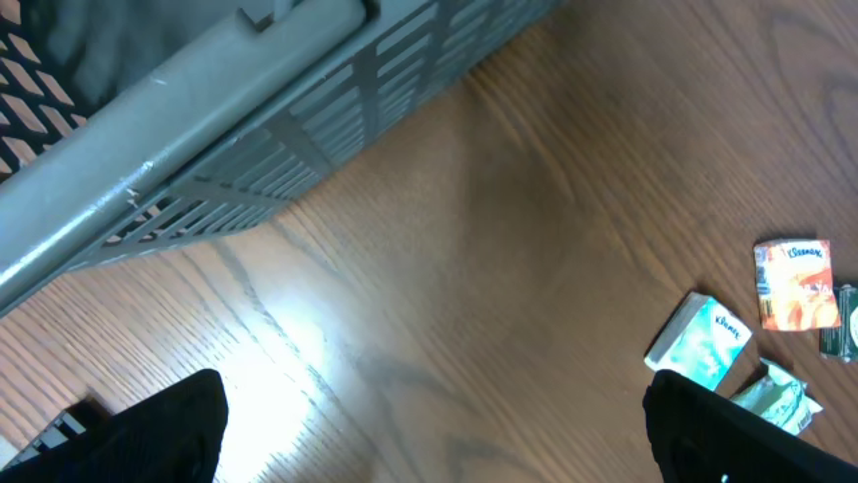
Ignoring sideways offset, the snack bag at (x=794, y=260) is ahead of the fingertips along the tool axis by 242 millimetres.
Compared with the fingertips, the snack bag at (x=794, y=260) sits off to the side by 298 millimetres right.
